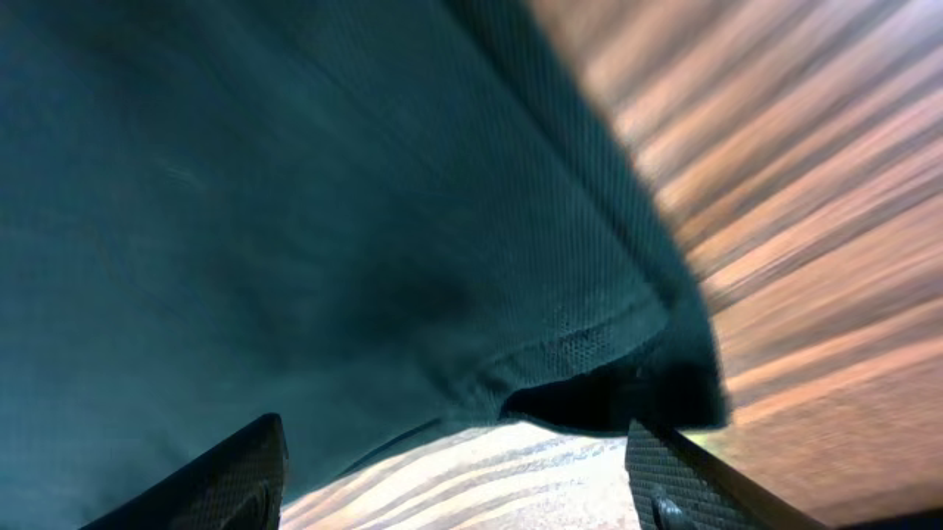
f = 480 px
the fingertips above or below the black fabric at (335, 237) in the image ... Below
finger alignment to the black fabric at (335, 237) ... Left 2.4 centimeters, up 3.9 centimeters
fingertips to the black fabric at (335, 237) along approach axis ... 0.9 centimeters
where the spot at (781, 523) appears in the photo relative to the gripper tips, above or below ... Below
